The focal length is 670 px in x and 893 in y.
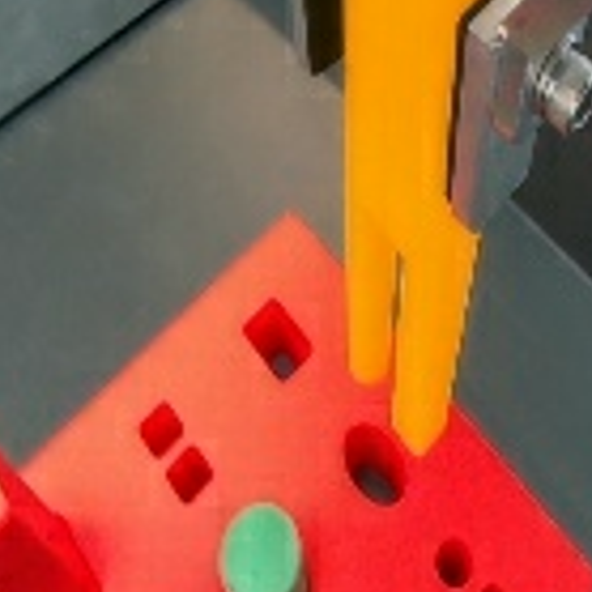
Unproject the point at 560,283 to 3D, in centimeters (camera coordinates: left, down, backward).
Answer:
(-17.6, -0.6, -42.8)

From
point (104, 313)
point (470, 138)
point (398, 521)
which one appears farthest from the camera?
point (104, 313)

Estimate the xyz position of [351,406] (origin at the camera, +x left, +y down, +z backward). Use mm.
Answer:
(-30, 43, -354)

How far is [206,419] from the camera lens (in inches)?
14.09

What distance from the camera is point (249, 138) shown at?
19.38 inches

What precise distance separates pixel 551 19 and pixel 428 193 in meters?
0.055

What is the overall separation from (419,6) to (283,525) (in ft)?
0.654

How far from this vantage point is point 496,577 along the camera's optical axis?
31.6 cm

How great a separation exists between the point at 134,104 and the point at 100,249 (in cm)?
9.8

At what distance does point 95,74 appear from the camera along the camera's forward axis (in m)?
0.528

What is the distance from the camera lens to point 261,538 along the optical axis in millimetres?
282

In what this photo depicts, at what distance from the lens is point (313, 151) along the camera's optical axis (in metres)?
0.485

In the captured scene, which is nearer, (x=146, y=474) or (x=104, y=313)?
(x=146, y=474)

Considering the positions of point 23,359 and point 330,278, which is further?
point 23,359

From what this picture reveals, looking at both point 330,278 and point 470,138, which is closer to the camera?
point 470,138

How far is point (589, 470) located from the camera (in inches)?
14.95

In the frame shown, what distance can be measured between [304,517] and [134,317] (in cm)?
16.8

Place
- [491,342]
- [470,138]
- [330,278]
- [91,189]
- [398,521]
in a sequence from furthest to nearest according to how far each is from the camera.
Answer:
[91,189] > [491,342] > [330,278] > [398,521] > [470,138]

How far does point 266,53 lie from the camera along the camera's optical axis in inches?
20.64

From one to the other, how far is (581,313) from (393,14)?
0.338 meters

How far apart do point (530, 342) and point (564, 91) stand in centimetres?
33.7

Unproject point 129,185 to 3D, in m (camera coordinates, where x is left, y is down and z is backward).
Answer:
(0.116, -0.060, -0.484)

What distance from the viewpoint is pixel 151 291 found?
44.9cm
